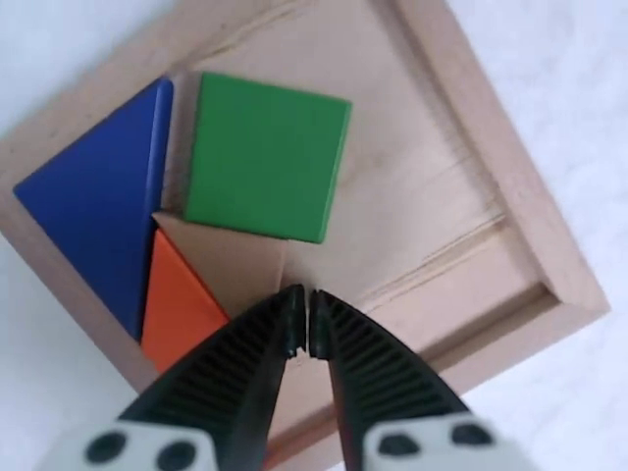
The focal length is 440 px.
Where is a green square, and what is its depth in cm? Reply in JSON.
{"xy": [269, 141], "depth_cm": 10.6}
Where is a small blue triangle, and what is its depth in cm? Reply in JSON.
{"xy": [92, 198], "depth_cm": 10.9}
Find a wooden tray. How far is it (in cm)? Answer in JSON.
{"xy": [449, 244], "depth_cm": 11.9}
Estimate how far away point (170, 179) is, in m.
0.113
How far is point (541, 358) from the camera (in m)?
0.129
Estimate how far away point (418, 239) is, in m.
0.118
